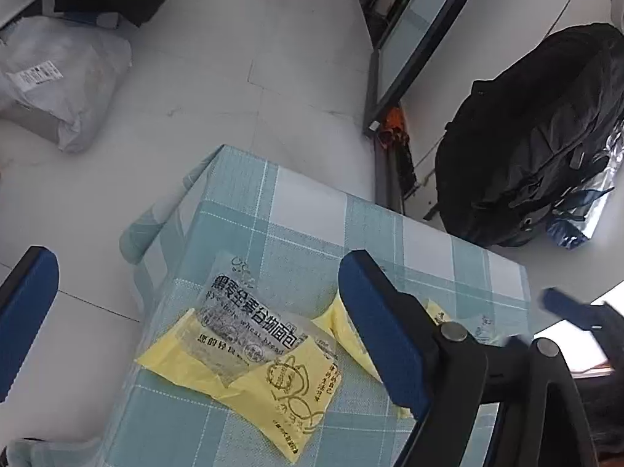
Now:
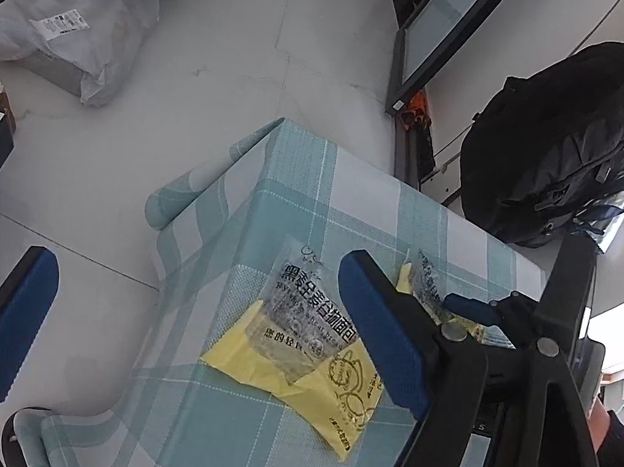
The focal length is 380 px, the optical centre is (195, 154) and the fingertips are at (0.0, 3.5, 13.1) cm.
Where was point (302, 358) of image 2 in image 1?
[237, 362]
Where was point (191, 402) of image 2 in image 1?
[133, 404]
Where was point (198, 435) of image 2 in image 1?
[141, 435]
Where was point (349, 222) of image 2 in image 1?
[291, 236]
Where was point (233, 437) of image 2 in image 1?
[176, 438]
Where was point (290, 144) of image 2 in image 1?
[229, 167]
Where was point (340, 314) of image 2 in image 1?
[277, 320]
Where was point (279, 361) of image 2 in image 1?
[213, 364]
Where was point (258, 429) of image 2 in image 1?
[202, 432]
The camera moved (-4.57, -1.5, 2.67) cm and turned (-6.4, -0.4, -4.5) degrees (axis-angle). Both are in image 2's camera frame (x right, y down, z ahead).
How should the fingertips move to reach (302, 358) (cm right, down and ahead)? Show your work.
In image 1: (237, 362)
Lens distortion: too large to triangulate
Depth by eye ≈ 19.3 cm
Right of the camera ≈ 6.3 cm
Down from the camera ≈ 12.0 cm
Offset = (right, down, depth) − fingertips = (6.3, 12.0, 19.3) − (0.0, 3.5, 13.1) = (6.3, 8.5, 6.2) cm
Is that point where the fingertips would close? no
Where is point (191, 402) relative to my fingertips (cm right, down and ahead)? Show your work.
In image 1: (133, 404)
Lens distortion: too large to triangulate
Depth by eye ≈ 18.5 cm
Right of the camera ≈ -0.2 cm
Down from the camera ≈ 14.3 cm
Offset = (right, down, depth) − fingertips = (-0.2, 14.3, 18.5) − (0.0, 3.5, 13.1) = (-0.2, 10.8, 5.4) cm
Is that point where the fingertips would close? no
